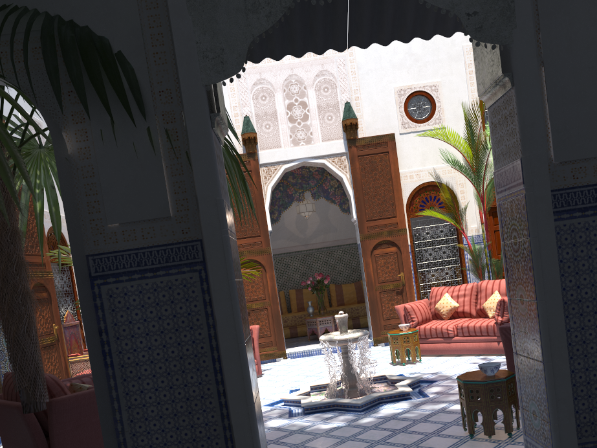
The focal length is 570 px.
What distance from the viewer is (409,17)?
3.03 metres

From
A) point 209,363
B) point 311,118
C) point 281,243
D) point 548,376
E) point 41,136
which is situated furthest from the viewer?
point 281,243

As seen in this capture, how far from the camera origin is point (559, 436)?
197 centimetres

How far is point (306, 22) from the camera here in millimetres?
3017

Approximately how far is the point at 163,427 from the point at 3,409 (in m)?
1.26

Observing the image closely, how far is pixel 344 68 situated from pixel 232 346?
5675 mm

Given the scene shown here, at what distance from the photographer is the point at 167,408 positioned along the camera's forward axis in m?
2.25

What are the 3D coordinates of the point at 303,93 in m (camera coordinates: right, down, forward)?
(0.06, -1.53, 7.12)

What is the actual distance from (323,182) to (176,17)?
17.3ft

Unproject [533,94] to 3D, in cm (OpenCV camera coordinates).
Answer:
(83, -45, 210)

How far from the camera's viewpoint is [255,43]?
9.95 feet

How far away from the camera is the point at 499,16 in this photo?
212 centimetres

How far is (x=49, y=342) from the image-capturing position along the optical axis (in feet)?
17.6

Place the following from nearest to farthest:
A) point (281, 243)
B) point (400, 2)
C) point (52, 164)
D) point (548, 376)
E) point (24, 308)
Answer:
point (548, 376) < point (24, 308) < point (400, 2) < point (52, 164) < point (281, 243)

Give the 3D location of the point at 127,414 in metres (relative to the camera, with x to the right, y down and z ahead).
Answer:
(-0.71, 0.78, 2.25)

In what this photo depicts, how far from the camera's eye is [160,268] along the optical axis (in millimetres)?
2307

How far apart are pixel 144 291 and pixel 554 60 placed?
6.20 ft

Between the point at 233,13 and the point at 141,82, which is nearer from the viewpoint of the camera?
the point at 233,13

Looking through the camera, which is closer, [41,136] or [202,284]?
[202,284]

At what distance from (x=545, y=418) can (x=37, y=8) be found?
2.51 meters

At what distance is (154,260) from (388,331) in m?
4.93

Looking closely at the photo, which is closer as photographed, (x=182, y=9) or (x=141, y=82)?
(x=182, y=9)

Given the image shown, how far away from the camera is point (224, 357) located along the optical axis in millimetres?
1995
